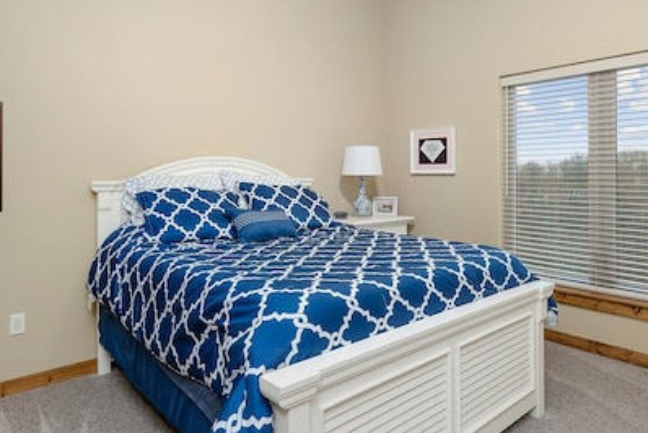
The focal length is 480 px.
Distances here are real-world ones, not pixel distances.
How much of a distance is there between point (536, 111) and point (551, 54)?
423 millimetres

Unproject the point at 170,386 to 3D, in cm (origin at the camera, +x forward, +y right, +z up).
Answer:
(219, -64, -71)

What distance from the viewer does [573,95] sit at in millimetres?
3144

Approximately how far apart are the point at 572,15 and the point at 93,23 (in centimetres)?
313

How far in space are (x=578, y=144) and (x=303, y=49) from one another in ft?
7.58

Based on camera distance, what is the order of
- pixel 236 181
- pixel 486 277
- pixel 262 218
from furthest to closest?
1. pixel 236 181
2. pixel 262 218
3. pixel 486 277

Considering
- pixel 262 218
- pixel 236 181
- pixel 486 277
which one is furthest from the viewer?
pixel 236 181

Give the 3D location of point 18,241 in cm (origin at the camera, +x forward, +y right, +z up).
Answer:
(284, -168, -12)

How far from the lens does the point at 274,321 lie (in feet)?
5.00

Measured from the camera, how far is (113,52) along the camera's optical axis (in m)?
3.06

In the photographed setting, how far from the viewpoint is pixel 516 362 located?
222 centimetres

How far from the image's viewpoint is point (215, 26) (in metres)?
3.48

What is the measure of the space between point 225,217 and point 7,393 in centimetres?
146

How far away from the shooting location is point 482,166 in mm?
3741

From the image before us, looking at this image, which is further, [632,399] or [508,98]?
[508,98]

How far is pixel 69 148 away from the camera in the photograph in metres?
2.95

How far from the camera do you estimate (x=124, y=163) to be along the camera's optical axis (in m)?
3.16

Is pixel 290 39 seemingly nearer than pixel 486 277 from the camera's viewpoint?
No

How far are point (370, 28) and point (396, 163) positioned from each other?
4.37 ft

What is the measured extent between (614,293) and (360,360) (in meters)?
2.36

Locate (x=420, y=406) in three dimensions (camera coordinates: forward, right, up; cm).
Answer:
(180, 36, -69)

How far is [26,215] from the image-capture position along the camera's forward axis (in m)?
2.85

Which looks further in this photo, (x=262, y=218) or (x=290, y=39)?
(x=290, y=39)
